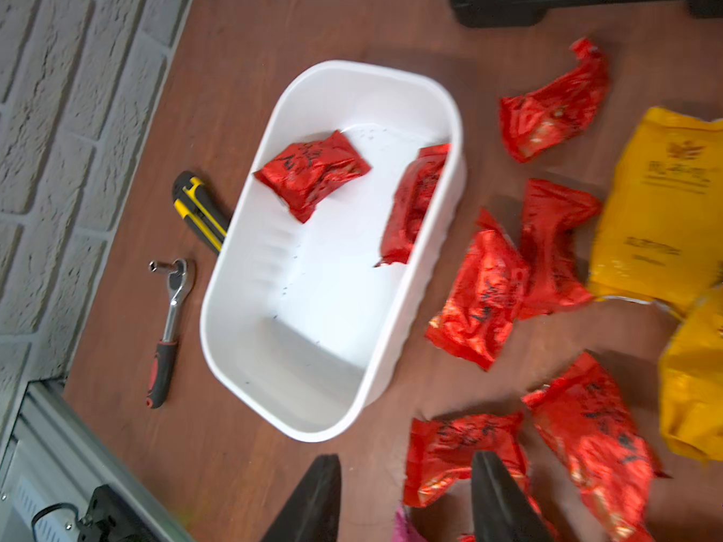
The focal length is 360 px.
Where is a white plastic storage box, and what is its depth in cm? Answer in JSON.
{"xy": [305, 315], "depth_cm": 33.0}
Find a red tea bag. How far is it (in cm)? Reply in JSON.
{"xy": [545, 117], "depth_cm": 24.5}
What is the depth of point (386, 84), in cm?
25.9
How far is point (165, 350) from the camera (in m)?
0.384
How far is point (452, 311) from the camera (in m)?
0.255
